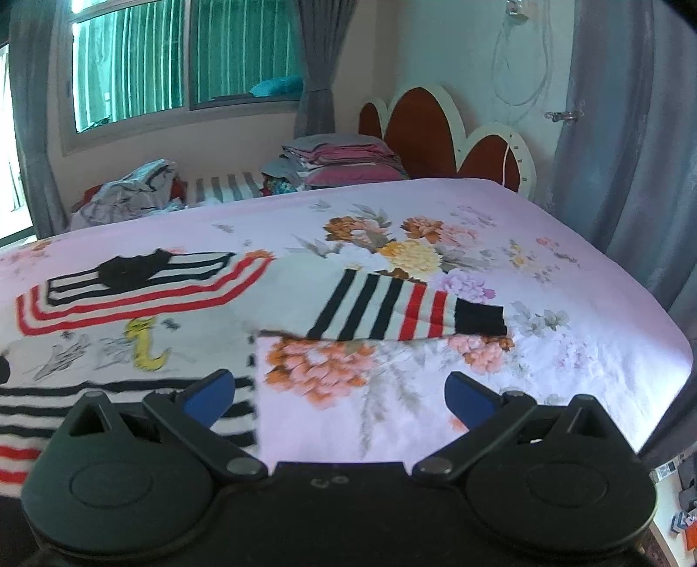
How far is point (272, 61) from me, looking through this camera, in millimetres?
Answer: 2030 mm.
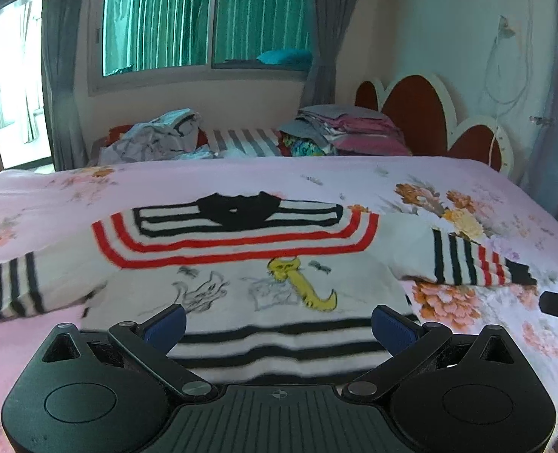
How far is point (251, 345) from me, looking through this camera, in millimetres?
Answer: 294 mm.
